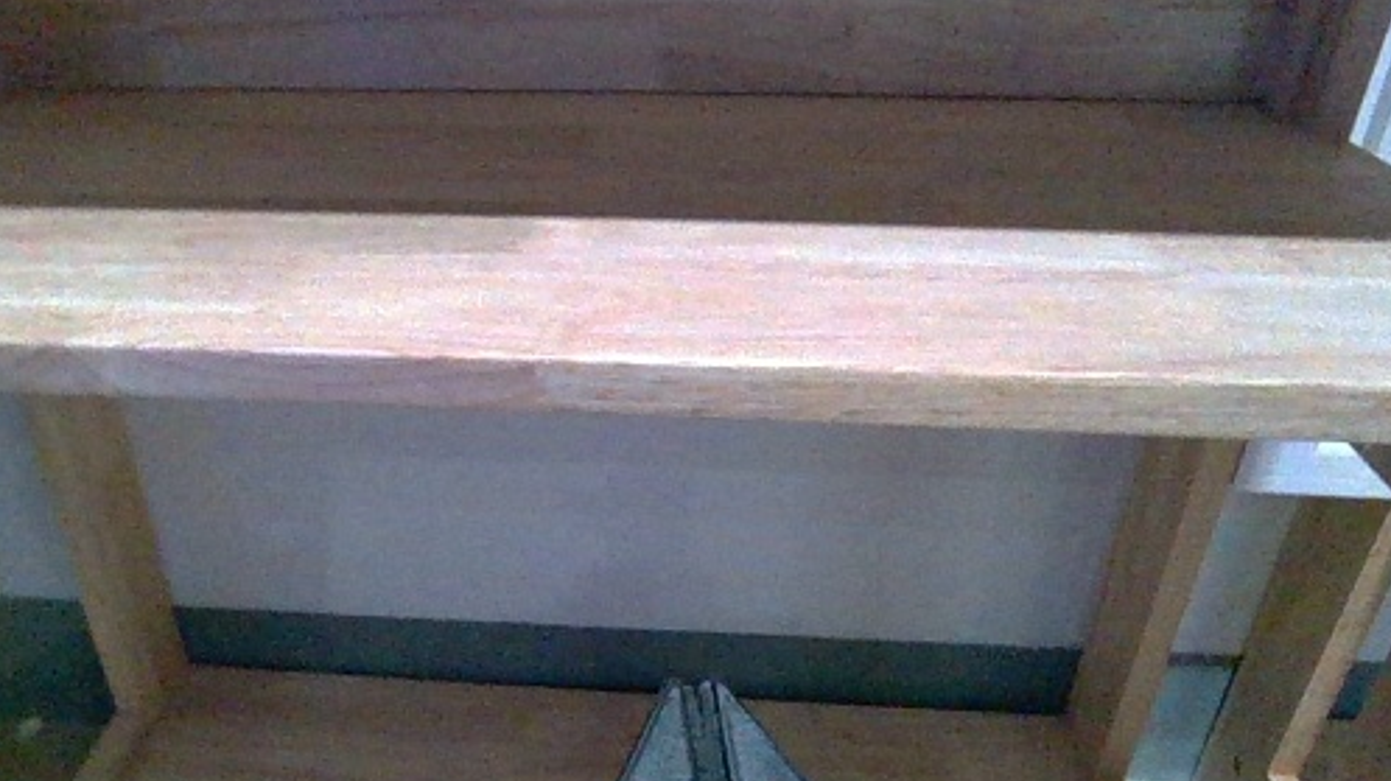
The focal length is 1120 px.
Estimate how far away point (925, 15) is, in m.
0.495
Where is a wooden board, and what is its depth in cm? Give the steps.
Location: (647, 29)
Endpoints: (1, 22), (1257, 35)
Apparent size = √((1257 - 1)² + (35 - 22)²) = 1256 px
Real size ≈ 57.9 cm
Depth = focal length · real size / apparent size = 1120 · 57.9 / 1256 = 51.6 cm
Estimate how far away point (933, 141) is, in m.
0.452
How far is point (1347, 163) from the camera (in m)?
0.429
